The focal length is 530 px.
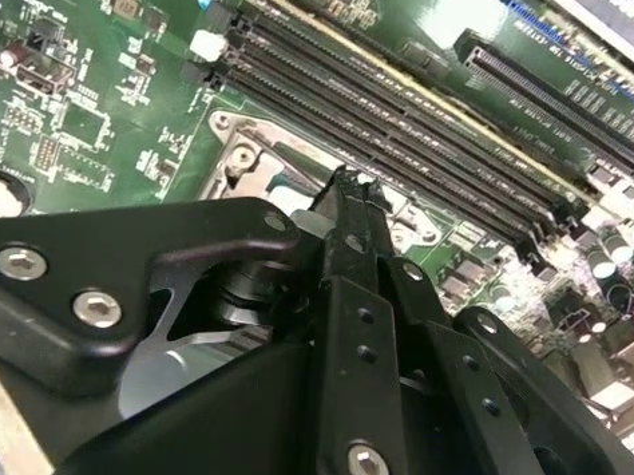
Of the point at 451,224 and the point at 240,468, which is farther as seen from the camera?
the point at 451,224

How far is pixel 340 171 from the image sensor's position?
0.155 meters

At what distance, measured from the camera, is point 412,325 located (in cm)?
10.3

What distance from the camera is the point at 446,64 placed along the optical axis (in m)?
0.177

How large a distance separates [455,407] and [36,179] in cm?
19.6

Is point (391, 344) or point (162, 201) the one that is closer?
point (391, 344)

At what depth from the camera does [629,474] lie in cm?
8.6

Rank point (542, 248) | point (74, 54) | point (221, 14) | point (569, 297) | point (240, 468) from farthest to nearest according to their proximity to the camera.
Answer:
point (569, 297) > point (542, 248) > point (74, 54) > point (221, 14) > point (240, 468)

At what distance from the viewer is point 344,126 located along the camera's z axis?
0.192 metres

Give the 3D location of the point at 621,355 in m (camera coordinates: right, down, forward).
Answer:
(0.132, 0.051, 0.230)

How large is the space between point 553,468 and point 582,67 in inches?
5.31

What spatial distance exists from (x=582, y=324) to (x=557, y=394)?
0.484 ft

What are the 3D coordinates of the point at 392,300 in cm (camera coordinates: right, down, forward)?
(1.6, 1.3, 11.3)

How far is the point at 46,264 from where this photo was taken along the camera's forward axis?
7.2 centimetres

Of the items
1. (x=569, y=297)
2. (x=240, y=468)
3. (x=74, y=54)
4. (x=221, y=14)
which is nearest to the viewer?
(x=240, y=468)

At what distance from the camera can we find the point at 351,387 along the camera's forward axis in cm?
7.4

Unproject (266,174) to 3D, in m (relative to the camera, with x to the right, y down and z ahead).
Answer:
(-0.019, -0.023, 0.197)

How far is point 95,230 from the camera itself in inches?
3.24

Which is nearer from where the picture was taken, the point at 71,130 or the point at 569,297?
the point at 71,130

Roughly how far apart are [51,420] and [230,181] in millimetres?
147

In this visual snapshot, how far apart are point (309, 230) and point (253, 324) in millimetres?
28

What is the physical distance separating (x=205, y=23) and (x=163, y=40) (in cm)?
2.8

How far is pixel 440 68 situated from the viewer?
0.584 ft
